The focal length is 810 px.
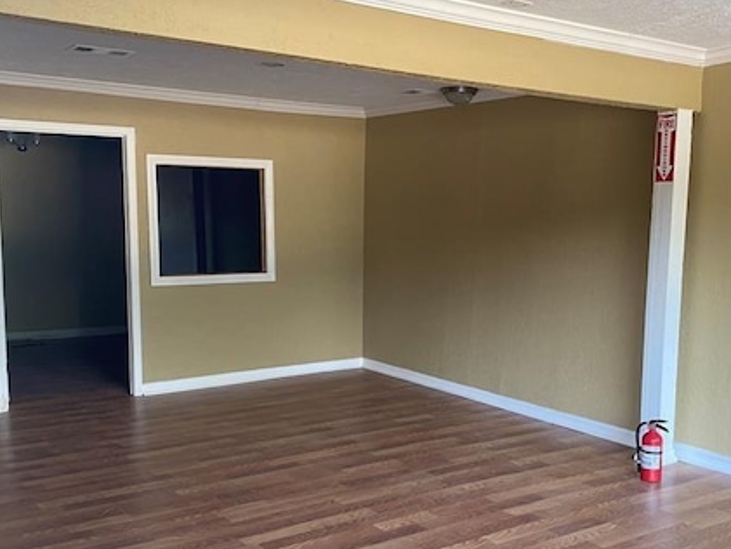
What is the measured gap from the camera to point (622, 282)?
17.3ft

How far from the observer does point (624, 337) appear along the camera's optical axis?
5280 mm

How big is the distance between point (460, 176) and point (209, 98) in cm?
216

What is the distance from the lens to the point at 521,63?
3.94 m

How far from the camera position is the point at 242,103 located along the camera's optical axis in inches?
274

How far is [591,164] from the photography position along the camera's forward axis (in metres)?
5.46

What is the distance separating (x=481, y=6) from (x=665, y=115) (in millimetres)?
1633

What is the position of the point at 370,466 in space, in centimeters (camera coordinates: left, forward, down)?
(-3, 481, 116)

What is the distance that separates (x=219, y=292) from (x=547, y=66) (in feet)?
12.9

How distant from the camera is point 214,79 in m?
5.92

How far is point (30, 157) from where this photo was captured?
909cm

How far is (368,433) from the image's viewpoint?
5541 mm

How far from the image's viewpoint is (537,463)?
16.0ft

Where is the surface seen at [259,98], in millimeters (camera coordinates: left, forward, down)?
(886, 6938, -1477)

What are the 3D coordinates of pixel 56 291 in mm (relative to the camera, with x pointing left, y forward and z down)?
(3480, 9263, 195)

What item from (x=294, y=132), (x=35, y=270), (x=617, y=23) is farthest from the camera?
(x=35, y=270)

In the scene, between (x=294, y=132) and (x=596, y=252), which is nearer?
(x=596, y=252)

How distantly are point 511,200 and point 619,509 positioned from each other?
2704 millimetres

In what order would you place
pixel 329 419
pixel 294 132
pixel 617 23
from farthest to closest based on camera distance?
pixel 294 132 → pixel 329 419 → pixel 617 23

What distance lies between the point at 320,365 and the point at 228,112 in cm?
244

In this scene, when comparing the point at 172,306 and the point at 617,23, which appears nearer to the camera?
the point at 617,23

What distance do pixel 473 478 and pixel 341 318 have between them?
3358mm

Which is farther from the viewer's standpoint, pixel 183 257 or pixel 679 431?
pixel 183 257
